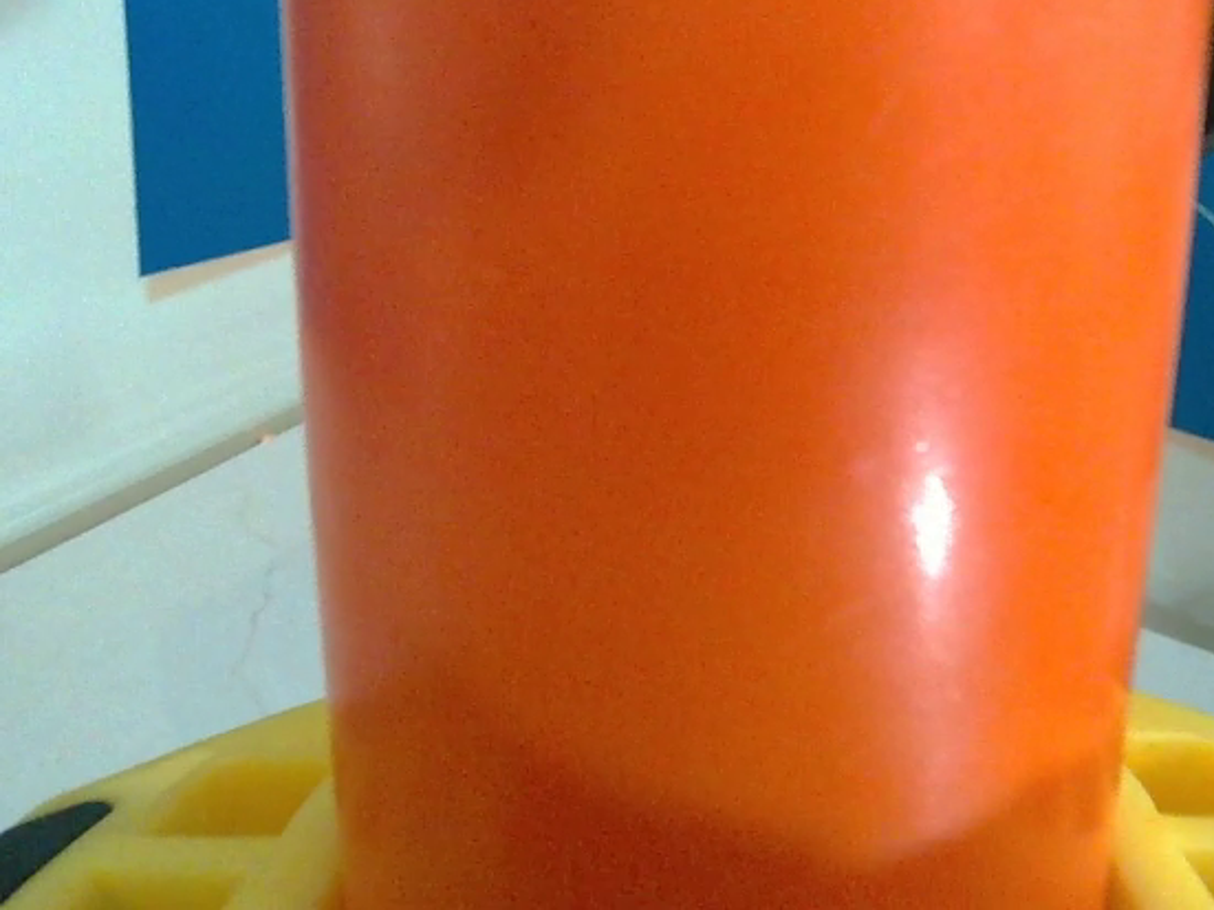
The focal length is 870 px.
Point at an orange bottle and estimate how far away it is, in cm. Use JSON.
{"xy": [745, 192], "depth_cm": 4.4}
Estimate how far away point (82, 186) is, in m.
0.423
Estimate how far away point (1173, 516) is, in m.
0.618
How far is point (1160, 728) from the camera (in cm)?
7.0
